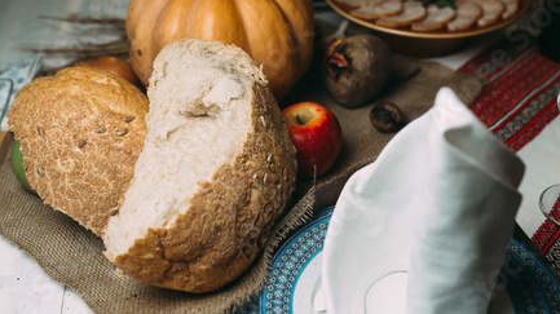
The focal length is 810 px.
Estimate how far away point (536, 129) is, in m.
1.007
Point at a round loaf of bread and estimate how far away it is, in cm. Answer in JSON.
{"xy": [203, 171], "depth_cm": 74.3}
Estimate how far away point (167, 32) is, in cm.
97.3
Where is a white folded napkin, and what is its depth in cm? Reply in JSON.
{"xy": [423, 220], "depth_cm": 62.6}
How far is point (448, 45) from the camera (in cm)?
114.0
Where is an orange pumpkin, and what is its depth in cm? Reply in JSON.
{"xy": [228, 12], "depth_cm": 95.6}
